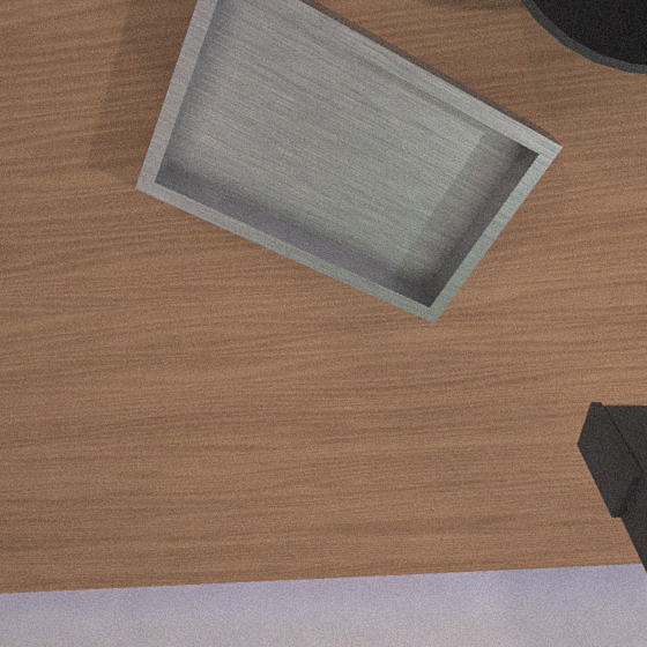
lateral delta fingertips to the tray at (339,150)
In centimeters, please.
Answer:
1.9 cm right
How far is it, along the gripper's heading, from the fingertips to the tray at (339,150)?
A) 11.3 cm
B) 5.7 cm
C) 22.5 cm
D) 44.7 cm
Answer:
C
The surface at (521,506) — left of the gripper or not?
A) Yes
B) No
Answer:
B
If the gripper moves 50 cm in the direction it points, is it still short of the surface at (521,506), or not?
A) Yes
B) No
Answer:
B
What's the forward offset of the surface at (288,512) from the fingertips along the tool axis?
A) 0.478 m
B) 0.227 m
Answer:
B
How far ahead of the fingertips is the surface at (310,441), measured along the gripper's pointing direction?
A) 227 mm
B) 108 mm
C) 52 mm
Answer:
A
